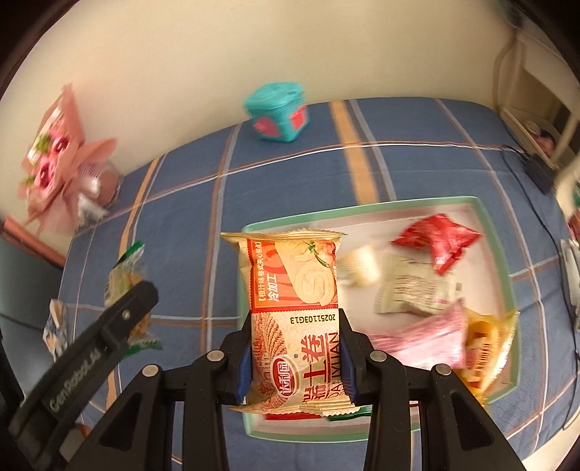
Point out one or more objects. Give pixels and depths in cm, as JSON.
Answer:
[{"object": "red packet", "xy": [438, 241], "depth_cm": 17.0}, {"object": "orange-and-cream roll-cake packet", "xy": [290, 308], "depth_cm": 9.2}, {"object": "pale printed packet", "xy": [413, 286], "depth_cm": 19.2}]

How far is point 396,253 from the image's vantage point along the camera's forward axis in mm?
227

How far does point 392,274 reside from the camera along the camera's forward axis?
0.709 ft

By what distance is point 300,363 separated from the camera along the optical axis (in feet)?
0.28

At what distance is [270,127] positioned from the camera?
1.035 feet

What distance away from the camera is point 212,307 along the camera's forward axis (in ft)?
0.84

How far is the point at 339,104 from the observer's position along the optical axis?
360 millimetres

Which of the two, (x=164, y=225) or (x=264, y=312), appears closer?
(x=264, y=312)

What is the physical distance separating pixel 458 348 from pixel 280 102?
0.37 m

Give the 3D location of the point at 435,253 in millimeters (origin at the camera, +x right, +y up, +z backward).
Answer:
(127, 1, -170)

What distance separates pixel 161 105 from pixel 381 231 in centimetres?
52.8

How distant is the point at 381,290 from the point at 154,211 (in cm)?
39.5

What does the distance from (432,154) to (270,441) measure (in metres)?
0.43

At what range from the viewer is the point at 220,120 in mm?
425

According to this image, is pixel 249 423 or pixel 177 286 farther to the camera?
pixel 177 286

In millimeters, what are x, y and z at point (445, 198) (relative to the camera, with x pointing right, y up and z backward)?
(176, 66, -209)

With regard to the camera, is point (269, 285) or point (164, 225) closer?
point (269, 285)

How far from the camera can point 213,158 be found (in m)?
0.36
